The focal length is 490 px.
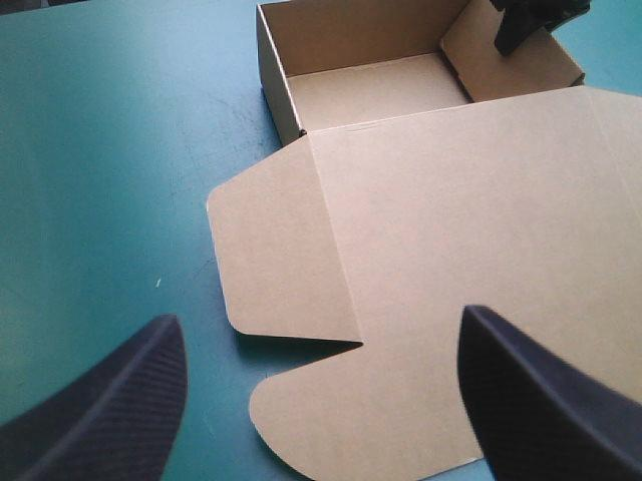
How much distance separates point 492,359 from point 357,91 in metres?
0.528

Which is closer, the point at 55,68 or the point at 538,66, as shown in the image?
the point at 538,66

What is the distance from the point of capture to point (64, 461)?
6.7cm

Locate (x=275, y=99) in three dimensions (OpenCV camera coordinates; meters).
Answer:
(-0.044, -0.122, 0.520)

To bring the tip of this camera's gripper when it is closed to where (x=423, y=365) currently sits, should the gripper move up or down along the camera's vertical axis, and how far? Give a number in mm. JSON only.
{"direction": "down", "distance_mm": 74}

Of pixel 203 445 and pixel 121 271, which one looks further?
pixel 121 271

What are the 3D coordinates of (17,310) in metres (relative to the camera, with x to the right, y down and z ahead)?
(-0.256, 0.081, 0.428)

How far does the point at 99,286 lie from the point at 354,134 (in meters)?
0.261

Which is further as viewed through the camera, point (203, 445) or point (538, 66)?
point (538, 66)

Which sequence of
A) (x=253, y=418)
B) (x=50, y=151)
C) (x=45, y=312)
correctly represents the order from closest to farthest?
(x=253, y=418), (x=45, y=312), (x=50, y=151)

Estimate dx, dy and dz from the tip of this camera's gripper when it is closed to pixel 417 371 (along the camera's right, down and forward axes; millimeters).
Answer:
(69, 78, 231)

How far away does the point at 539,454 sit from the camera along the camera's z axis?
3.22 inches

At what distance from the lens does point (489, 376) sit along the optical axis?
101mm

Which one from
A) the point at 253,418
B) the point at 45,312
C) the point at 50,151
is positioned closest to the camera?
the point at 253,418

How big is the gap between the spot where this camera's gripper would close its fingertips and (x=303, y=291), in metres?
0.255

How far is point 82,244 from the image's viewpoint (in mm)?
467

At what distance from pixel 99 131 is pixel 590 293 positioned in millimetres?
496

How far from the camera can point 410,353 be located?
35.5cm

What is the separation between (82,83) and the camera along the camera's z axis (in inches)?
23.09

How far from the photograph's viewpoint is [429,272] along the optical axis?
373 millimetres

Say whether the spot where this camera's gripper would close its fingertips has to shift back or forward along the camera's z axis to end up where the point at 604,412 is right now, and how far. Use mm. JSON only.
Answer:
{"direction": "back", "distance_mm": 48}

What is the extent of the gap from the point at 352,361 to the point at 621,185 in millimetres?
265

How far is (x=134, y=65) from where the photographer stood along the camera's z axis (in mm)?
608

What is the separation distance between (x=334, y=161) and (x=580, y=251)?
202mm

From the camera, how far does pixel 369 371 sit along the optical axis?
13.90 inches

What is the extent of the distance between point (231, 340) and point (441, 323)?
17.5cm

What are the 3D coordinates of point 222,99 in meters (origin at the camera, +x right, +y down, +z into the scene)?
(-0.111, -0.136, 0.581)
